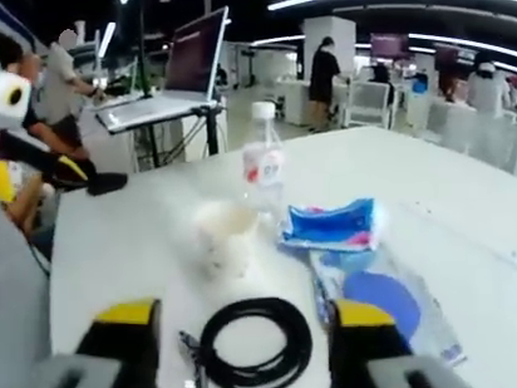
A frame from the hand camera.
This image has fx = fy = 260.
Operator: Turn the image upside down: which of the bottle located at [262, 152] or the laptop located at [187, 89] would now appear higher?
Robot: The bottle.
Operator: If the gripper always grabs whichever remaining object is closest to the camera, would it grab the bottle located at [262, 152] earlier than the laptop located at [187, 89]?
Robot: Yes.
